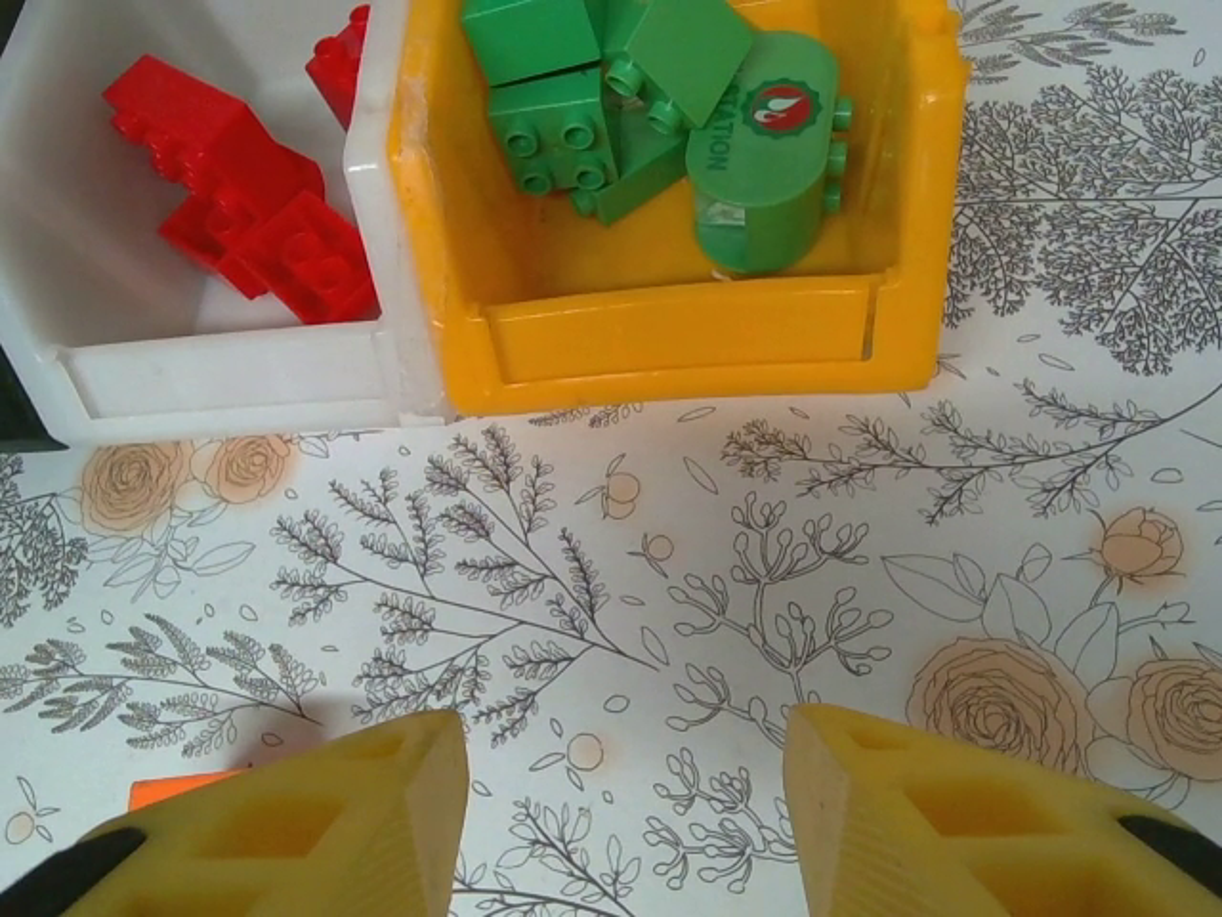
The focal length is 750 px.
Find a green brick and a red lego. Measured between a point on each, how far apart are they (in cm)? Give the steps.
Green brick: pixel (524, 39), depth ≈ 18.6 cm
Red lego: pixel (333, 67), depth ≈ 23.2 cm
Difference in the image plane ≈ 6.8 cm
Depth difference = 23.2 - 18.6 = 4.6 cm
Distance = √(difference in the image plane² + depth difference²) = √(6.8² + 4.6²) = 8.2 cm
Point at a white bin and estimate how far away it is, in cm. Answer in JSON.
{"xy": [134, 348], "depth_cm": 19.9}
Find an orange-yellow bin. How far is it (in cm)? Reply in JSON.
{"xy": [558, 310], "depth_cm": 17.8}
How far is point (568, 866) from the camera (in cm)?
17.6
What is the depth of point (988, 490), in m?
0.191
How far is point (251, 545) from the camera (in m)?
0.223
